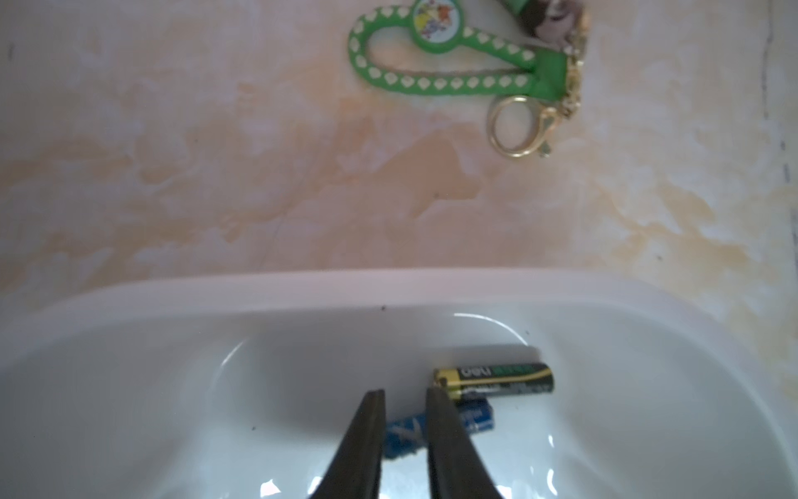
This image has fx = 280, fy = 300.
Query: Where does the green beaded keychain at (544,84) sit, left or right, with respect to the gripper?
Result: To grasp the green beaded keychain at (544,84), the jaws have to slide right.
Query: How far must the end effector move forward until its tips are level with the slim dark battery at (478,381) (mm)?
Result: Along where the gripper points, the separation between its tips and the slim dark battery at (478,381) is 9 mm.
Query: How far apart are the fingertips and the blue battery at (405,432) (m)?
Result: From the fingertips, the distance to the blue battery at (405,432) comes to 0.013 m.
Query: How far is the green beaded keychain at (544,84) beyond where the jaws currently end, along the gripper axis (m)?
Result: In the gripper's forward direction, the gap from the tips to the green beaded keychain at (544,84) measures 0.066 m.
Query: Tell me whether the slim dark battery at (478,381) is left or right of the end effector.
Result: Aligning the TCP with the slim dark battery at (478,381) requires a shift to the right.
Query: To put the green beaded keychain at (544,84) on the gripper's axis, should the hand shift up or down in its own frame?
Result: To aim directly at the green beaded keychain at (544,84), the end effector must shift, in its own frame, up.
